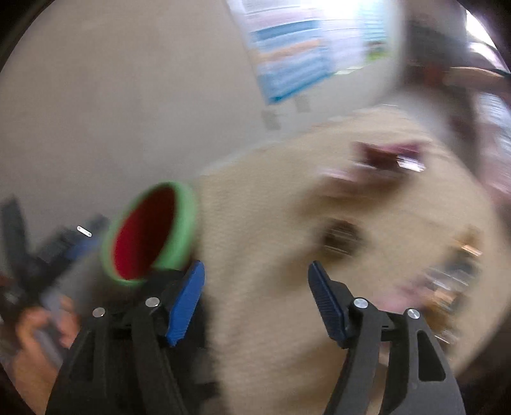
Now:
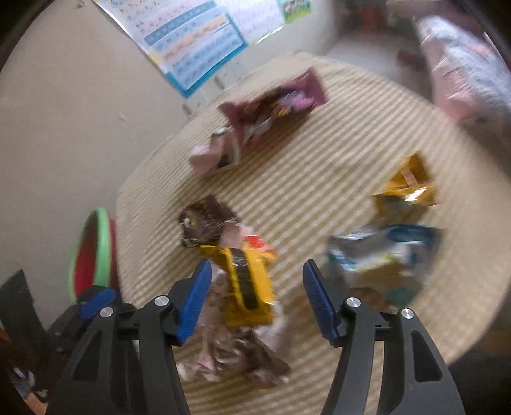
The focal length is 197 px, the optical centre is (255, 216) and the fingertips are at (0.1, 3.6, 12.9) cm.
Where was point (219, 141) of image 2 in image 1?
[359, 174]
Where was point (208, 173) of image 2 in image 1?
[336, 195]
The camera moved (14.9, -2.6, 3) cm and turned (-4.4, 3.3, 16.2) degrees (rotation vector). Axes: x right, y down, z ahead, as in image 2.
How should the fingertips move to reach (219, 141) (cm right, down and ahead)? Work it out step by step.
In image 1: (359, 174)
Lens distortion: too large to triangulate
Estimated depth ≈ 21.4 cm
Right of the camera ≈ -4.1 cm
Down from the camera ≈ -8.7 cm
From the fingertips = (right, down, depth) - fingertips = (-4.1, -8.7, 21.4) - (0.1, 3.6, 12.9) = (-4.2, -12.3, 8.5) cm
Between the fingers? no
